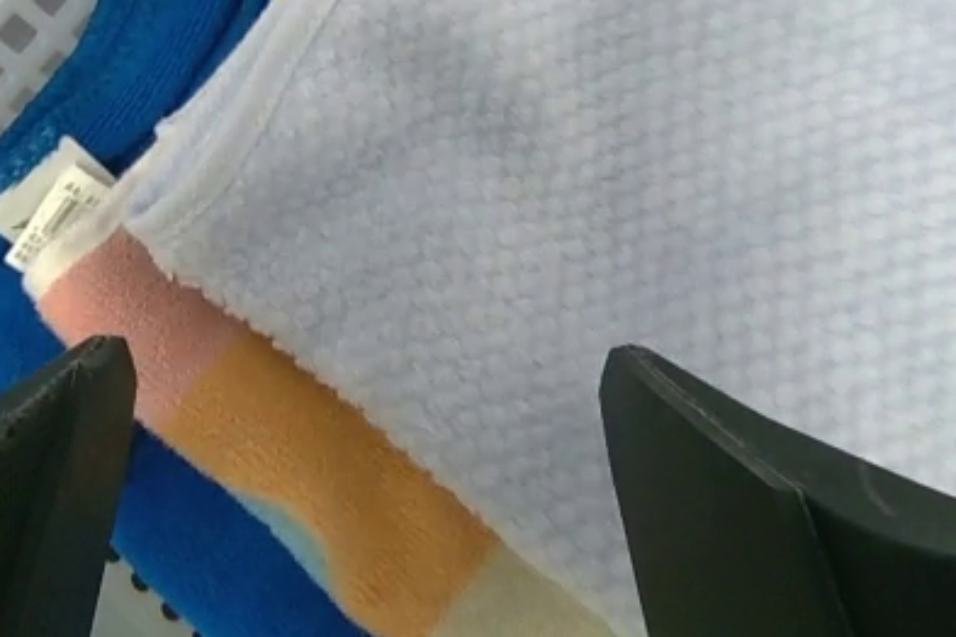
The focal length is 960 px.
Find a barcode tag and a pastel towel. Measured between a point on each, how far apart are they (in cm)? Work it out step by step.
Barcode tag: pixel (76, 193), depth ≈ 18.5 cm
Pastel towel: pixel (422, 575), depth ≈ 17.1 cm
Difference across the image ≈ 9.6 cm
Depth difference = 18.5 - 17.1 = 1.4 cm
Total distance = sqrt(difference across the image^2 + depth difference^2) = sqrt(9.6^2 + 1.4^2) = 9.7 cm
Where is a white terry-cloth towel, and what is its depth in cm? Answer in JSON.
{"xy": [611, 71], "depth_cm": 17.8}
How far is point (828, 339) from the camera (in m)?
0.167
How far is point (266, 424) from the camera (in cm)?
17.5
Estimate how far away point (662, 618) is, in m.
0.122
